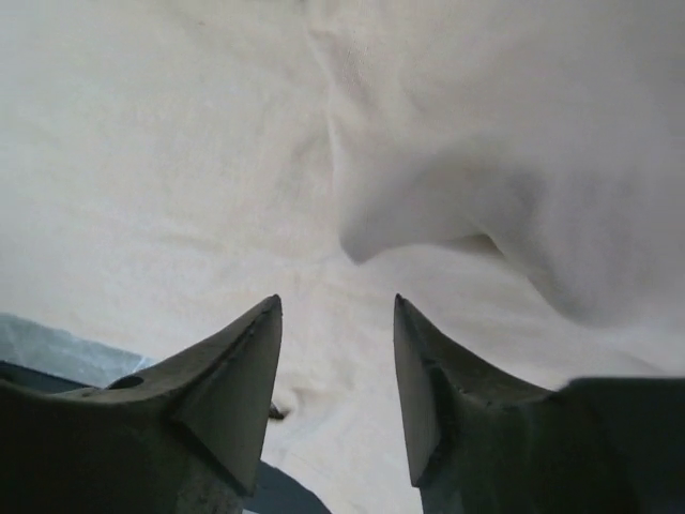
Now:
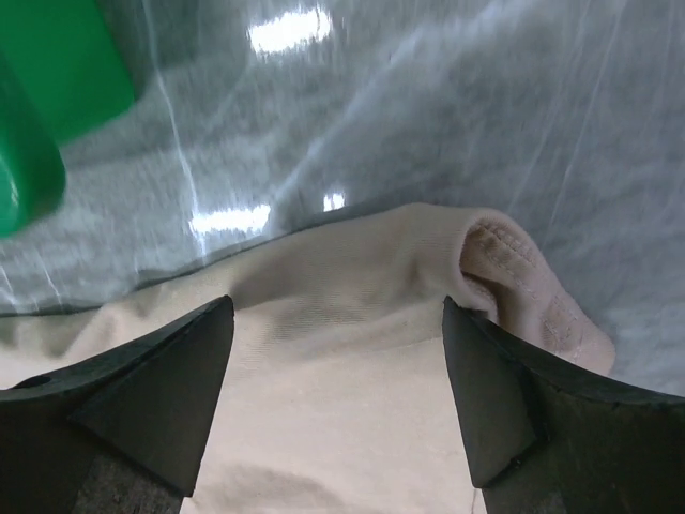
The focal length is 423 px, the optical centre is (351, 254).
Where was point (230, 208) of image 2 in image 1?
out of view
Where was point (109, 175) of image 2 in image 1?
out of view
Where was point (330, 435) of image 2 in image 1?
out of view
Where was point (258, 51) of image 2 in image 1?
out of view
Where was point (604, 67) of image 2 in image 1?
out of view
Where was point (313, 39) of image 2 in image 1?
out of view
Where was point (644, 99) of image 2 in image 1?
out of view
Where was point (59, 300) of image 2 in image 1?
out of view
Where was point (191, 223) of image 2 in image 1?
out of view
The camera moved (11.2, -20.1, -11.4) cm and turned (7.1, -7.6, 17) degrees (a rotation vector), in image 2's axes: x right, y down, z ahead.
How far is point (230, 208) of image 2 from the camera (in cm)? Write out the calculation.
Match in image 1: out of view, so can't triangulate
Estimated depth ≈ 14.7 cm
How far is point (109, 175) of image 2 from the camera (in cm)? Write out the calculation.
Match in image 1: out of view, so can't triangulate
Estimated depth ≈ 14.9 cm
